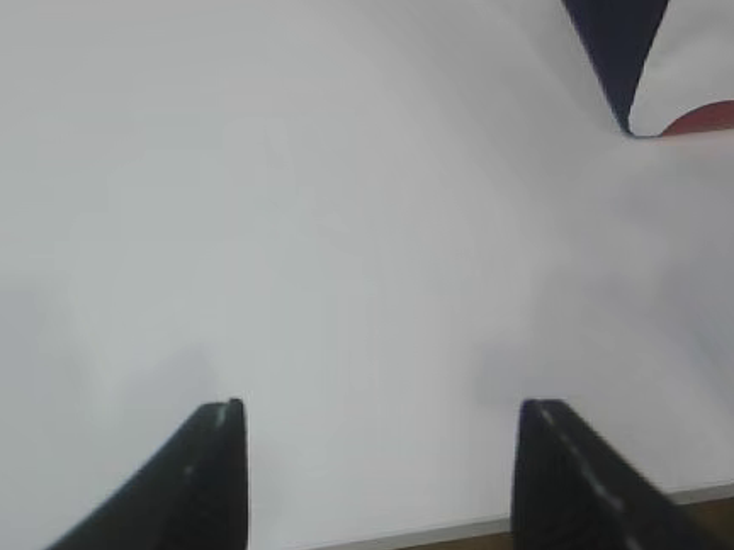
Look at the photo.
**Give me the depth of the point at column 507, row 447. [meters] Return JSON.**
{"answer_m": 0.321}

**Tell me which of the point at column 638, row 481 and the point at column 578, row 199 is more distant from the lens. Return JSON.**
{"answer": "point at column 578, row 199"}

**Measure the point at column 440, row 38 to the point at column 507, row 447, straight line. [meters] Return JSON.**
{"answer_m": 0.247}

